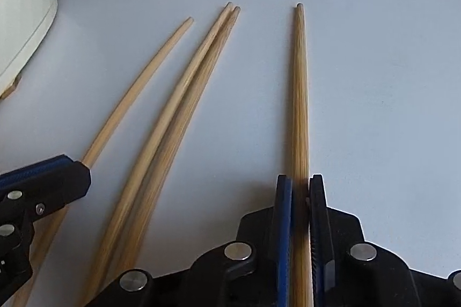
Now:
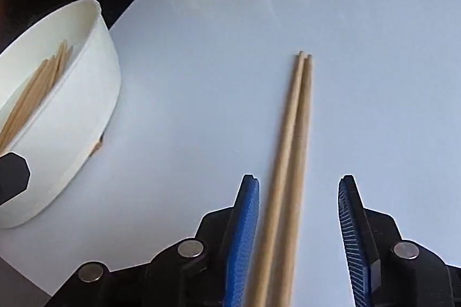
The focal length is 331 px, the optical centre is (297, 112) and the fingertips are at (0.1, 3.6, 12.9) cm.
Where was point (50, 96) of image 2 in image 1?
out of view
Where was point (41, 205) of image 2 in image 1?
out of view
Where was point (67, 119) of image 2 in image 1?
out of view
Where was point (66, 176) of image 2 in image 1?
out of view
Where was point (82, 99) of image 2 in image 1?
out of view
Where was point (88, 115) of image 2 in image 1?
[0, 55]
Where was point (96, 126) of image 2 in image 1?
[9, 68]
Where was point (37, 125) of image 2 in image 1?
out of view
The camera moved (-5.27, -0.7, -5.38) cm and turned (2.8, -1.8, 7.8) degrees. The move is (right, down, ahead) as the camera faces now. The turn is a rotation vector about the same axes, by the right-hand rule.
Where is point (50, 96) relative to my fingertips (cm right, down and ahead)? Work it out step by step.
In image 1: out of view, so can't triangulate
Depth by eye ≈ 19.3 cm
Right of the camera ≈ -18.1 cm
Down from the camera ≈ -1.2 cm
Offset = (right, down, depth) - fingertips = (-18.1, -1.2, 19.3) - (0.1, 3.6, 12.9) = (-18.2, -4.8, 6.4) cm
If I closed now, would that point be between the fingertips? no
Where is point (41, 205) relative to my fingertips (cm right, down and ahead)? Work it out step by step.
In image 1: out of view, so can't triangulate
Depth by eye ≈ 21.4 cm
Right of the camera ≈ -22.2 cm
Down from the camera ≈ 8.1 cm
Offset = (right, down, depth) - fingertips = (-22.2, 8.1, 21.4) - (0.1, 3.6, 12.9) = (-22.3, 4.5, 8.5) cm
If I closed now, would that point be between the fingertips? no
